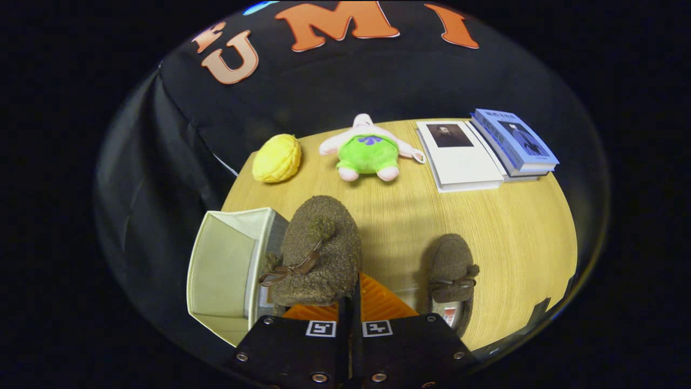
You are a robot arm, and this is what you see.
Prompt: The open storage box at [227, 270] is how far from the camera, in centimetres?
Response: Around 28.0 cm

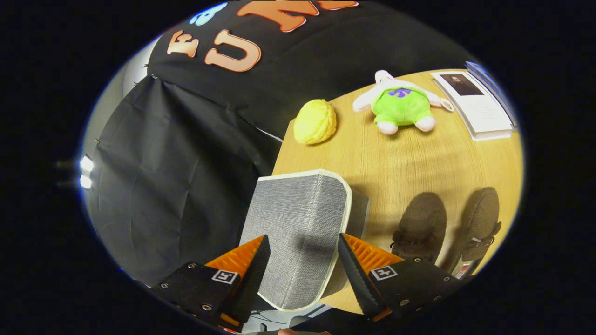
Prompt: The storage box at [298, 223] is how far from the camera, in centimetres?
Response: Around 18.6 cm

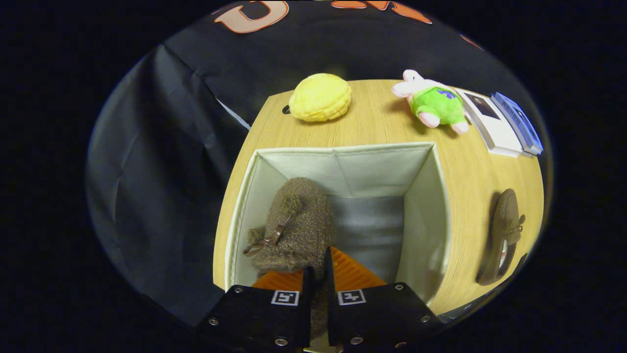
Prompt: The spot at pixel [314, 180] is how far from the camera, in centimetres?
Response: Around 21.8 cm

